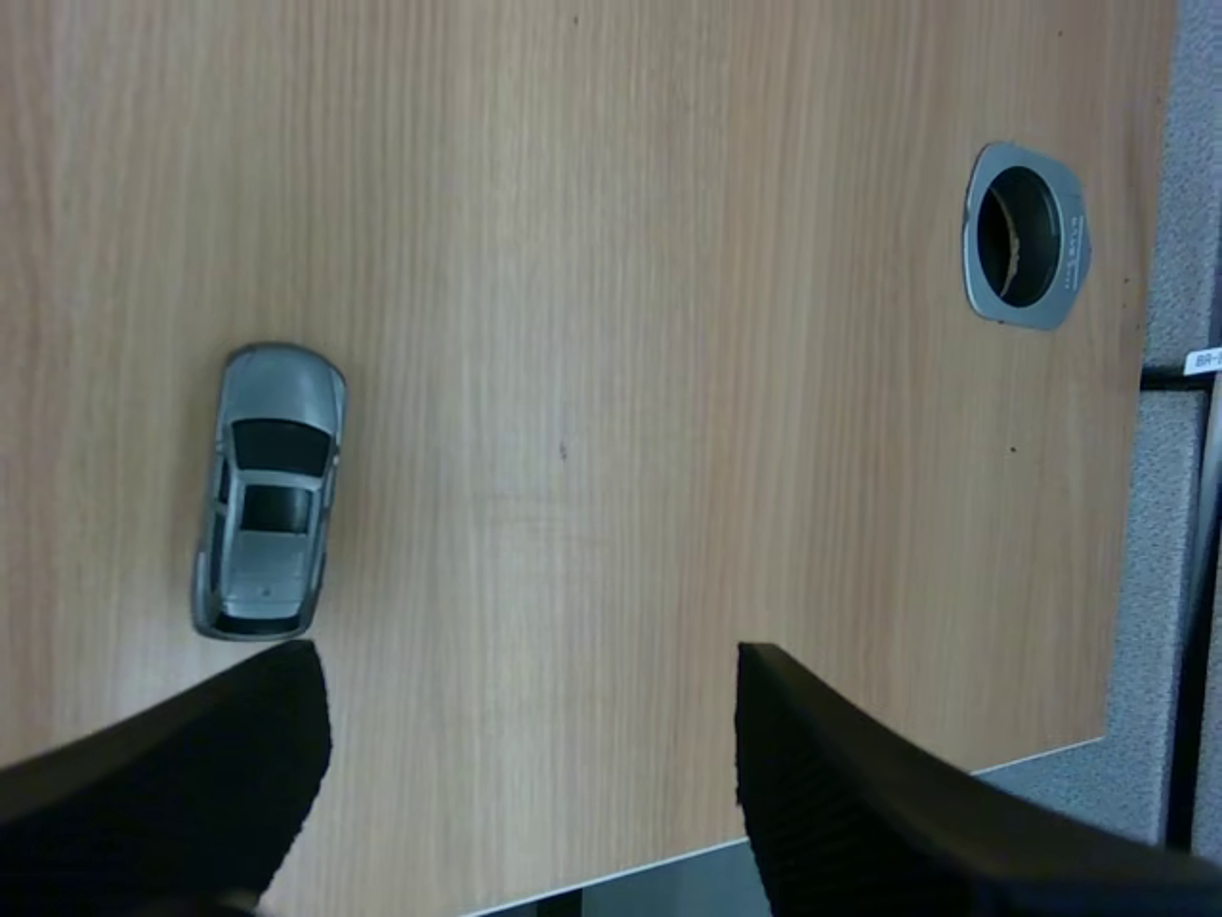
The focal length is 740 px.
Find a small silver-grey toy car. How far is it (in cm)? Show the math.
Location: (260, 558)
Endpoints: (249, 638), (292, 345)
Size in the image = √((292 - 249)² + (638 - 345)²) = 296 px
True size ≈ 6.5 cm
Distance from the camera = focal length × true size / size in the image = 740 × 6.5 / 296 = 16.2 cm
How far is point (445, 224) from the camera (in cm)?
19.0
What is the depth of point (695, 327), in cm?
22.8
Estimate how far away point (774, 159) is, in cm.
23.7
